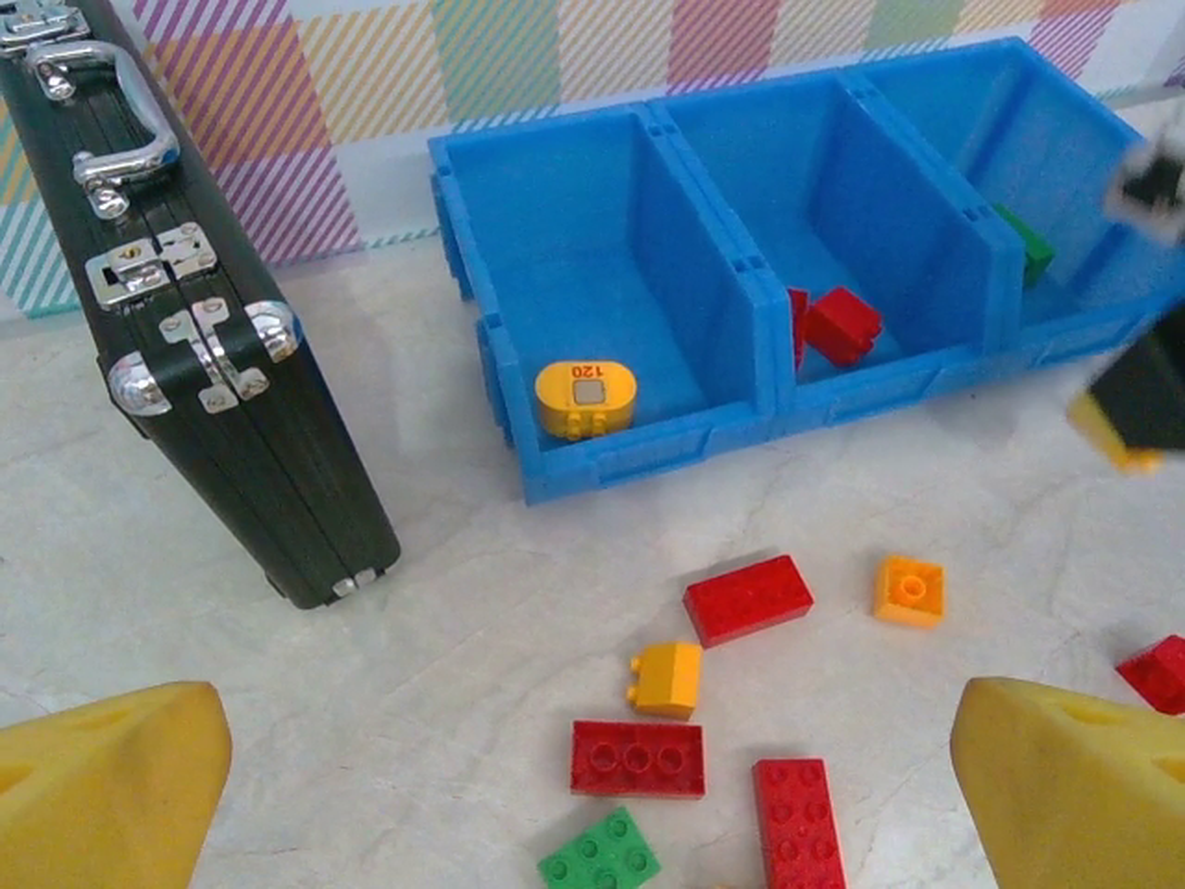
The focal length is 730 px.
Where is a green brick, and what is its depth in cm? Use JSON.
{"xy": [611, 852], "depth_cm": 32.9}
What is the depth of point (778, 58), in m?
0.585
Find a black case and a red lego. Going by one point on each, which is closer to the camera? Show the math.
Black case: pixel (208, 365), depth ≈ 24.3 cm
Red lego: pixel (619, 758), depth ≈ 35.3 cm
Depths: 24.3 < 35.3
Closer: black case
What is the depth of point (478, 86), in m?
0.528
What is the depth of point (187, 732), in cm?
8.5
